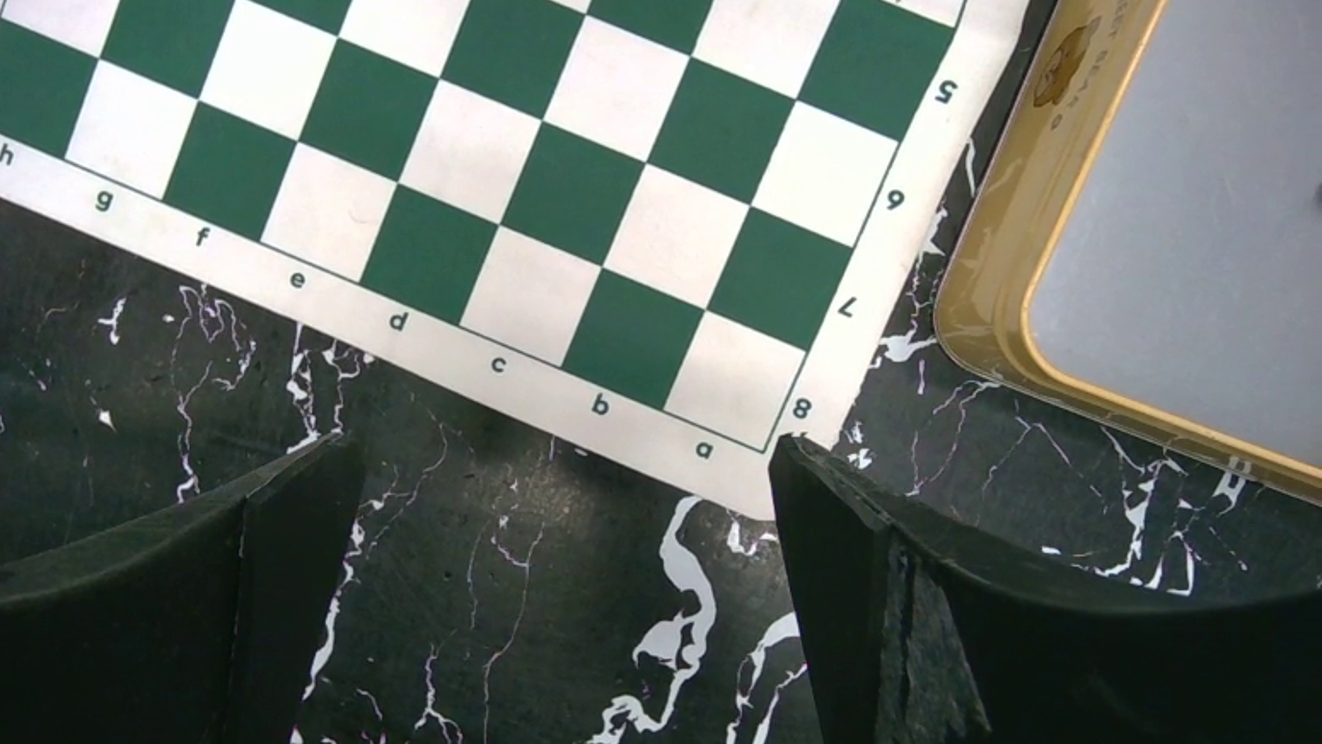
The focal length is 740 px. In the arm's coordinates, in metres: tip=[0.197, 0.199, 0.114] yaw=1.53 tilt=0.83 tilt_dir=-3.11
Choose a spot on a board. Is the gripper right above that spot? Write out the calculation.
Board: at (565, 169)
Spot straight below the gripper: (597, 405)
Gap right in the picture ~ -0.010 m
Gap up in the picture ~ 0.079 m
Picture right, in the arm's axes = (cos(yaw), sin(yaw)) = (cos(1.53), sin(1.53)) = (0.041, 0.999)
Picture up, in the arm's axes = (-sin(yaw), cos(yaw)) = (-0.999, 0.041)
Move = gap right * picture right + gap up * picture up = -0.010 * (0.041, 0.999) + 0.079 * (-0.999, 0.041) = (-0.079, -0.007) m
New position = tip + move = (0.197, 0.199) + (-0.079, -0.007) = (0.118, 0.192) m
Distance to move = sqrt((-0.079)**2 + (-0.007)**2) = 0.079 m
Lined up (within 0.02 m)? 0.079 >= 0.02, so no
